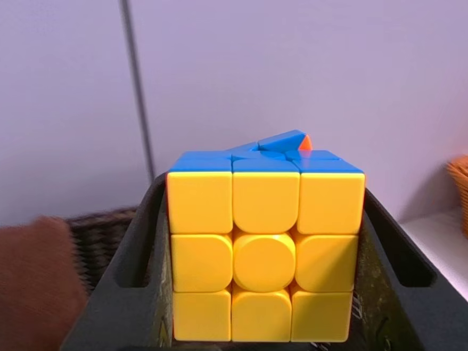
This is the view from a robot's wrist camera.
Operator: I need the width of the puzzle cube at column 265, row 256. Use mm. Just the number.
Robot: 21
Operator: I'd like to know which is nearer the camera: the brown cloth at column 22, row 292 or the puzzle cube at column 265, row 256.
Robot: puzzle cube
